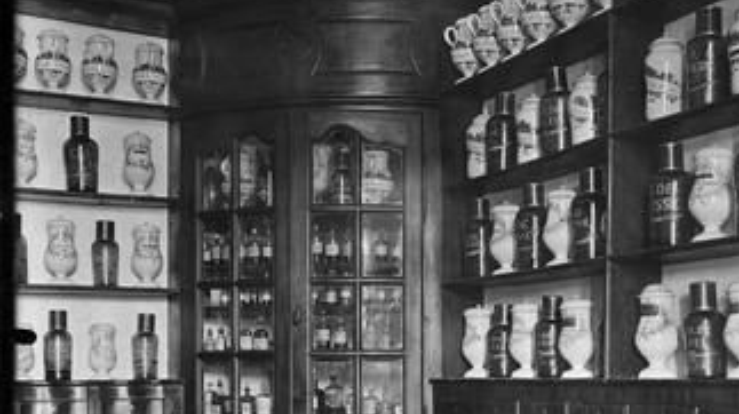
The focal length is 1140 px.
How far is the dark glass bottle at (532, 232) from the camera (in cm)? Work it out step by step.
Edge pixels: (530, 182), (530, 271)
Actual size ~ 24.1 cm
Apparent size = 271 - 182 = 89 px
Depth = focal length * actual size / apparent size = 1140 * 24.1 / 89 = 308.7 cm
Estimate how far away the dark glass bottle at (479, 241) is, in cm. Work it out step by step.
Edge pixels: (479, 196), (476, 277)
Actual size ~ 24.1 cm
Apparent size = sqrt((479 - 476)**2 + (277 - 196)**2) = 81 px
Depth = focal length * actual size / apparent size = 1140 * 24.1 / 81 = 339.2 cm
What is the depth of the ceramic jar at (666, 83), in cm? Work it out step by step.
Edge pixels: (663, 35), (663, 118)
Actual size ~ 19.1 cm
Apparent size = 118 - 35 = 83 px
Depth = focal length * actual size / apparent size = 1140 * 19.1 / 83 = 262.3 cm
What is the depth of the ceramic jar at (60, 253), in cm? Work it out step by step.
Edge pixels: (60, 215), (60, 282)
Actual size ~ 21.3 cm
Apparent size = 282 - 215 = 67 px
Depth = focal length * actual size / apparent size = 1140 * 21.3 / 67 = 362.4 cm
